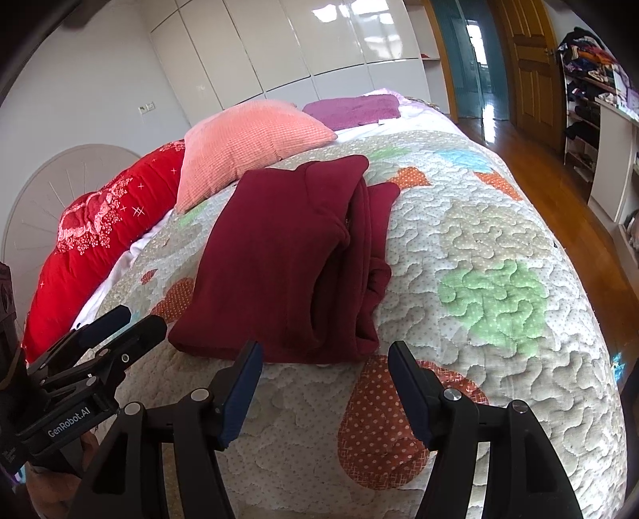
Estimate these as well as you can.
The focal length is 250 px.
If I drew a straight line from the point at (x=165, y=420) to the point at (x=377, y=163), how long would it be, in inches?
14.4 inches

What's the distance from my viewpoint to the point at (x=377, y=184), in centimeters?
26.2 centimeters

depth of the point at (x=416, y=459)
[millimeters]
100 millimeters

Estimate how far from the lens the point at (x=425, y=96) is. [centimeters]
130.2 centimeters

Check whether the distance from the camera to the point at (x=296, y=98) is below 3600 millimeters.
yes

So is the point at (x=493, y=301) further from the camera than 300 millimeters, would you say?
no

